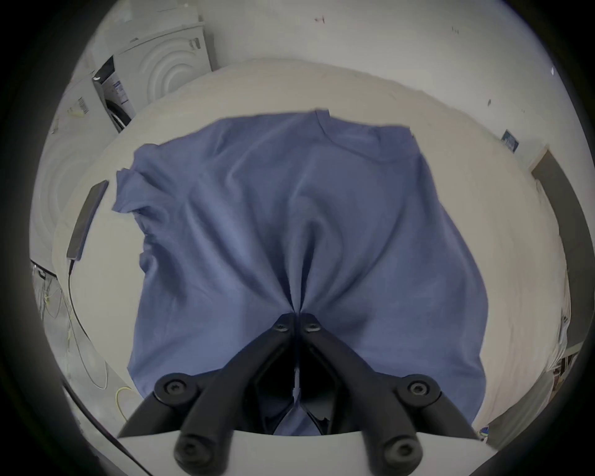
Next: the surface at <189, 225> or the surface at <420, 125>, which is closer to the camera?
Depth-wise, of the surface at <189, 225> and the surface at <420, 125>, the nearer is the surface at <189, 225>.

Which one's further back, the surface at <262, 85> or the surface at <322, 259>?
Between the surface at <262, 85> and the surface at <322, 259>, the one lying at greater depth is the surface at <262, 85>.

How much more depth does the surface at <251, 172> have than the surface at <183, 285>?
The surface at <251, 172> is more remote from the camera than the surface at <183, 285> by 1.0 inches.

